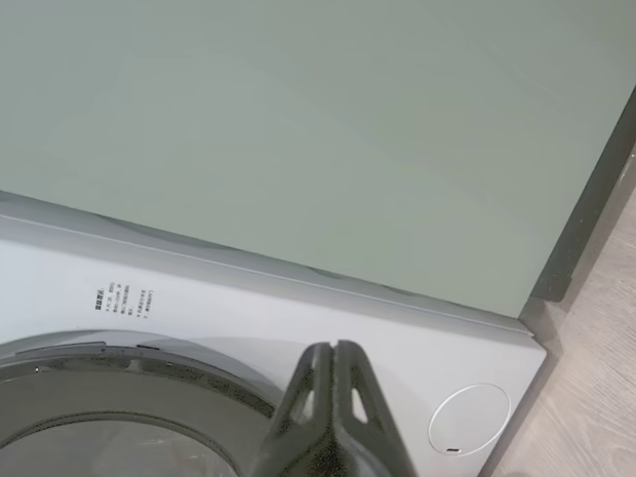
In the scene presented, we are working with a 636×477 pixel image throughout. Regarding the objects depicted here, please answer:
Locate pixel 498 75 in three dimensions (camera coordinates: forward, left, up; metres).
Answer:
(0.496, -0.170, 0.152)

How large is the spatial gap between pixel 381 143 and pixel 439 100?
67 mm

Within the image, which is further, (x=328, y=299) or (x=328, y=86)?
(x=328, y=299)

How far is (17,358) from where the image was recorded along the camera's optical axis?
43.5cm

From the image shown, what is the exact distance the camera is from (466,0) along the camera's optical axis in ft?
1.548

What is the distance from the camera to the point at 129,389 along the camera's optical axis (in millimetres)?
468

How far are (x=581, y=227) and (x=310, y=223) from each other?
319 millimetres

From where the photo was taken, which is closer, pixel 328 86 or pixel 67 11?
pixel 67 11

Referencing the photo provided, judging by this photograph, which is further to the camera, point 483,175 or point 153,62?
point 483,175

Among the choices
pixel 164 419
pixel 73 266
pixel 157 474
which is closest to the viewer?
pixel 73 266

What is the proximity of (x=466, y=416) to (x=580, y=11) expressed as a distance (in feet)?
1.489

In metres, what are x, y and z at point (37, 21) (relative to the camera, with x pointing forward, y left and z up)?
(0.406, 0.211, 0.162)

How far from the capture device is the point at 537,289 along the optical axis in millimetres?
587

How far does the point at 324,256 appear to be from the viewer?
20.16 inches

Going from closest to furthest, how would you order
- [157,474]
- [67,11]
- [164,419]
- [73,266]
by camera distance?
[67,11], [73,266], [164,419], [157,474]

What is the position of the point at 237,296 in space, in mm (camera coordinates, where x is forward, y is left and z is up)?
(490, 79, -58)

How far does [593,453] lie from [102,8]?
0.648 metres

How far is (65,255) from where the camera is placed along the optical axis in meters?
0.447

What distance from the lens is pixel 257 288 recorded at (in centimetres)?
49.8

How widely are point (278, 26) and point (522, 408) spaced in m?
0.550

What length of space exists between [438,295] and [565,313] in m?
0.210

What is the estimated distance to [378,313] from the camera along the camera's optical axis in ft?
1.762

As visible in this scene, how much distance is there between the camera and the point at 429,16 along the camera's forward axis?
0.468 metres
